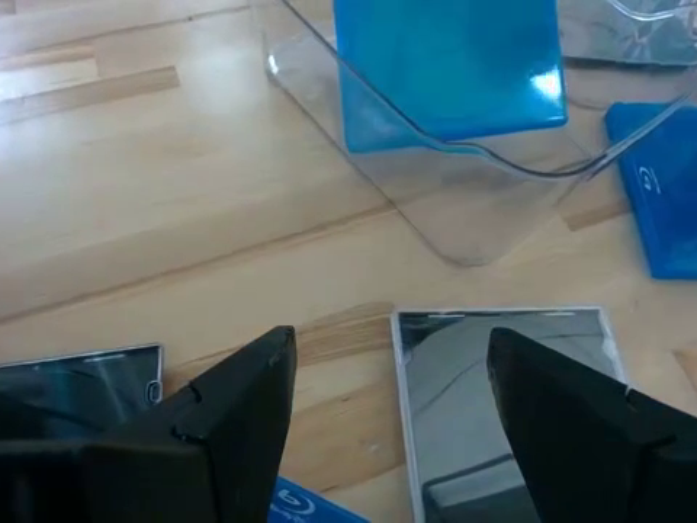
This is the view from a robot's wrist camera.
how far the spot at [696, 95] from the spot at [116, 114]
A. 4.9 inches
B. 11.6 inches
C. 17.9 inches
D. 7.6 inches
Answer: C
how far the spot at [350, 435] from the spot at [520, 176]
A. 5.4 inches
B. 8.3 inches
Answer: B
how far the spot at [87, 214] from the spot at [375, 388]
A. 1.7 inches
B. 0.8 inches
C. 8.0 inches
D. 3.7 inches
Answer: C
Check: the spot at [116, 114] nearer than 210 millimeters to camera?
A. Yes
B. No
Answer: B
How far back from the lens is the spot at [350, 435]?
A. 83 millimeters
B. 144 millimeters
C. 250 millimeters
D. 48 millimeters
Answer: C
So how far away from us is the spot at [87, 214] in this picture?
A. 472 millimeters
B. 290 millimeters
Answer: B
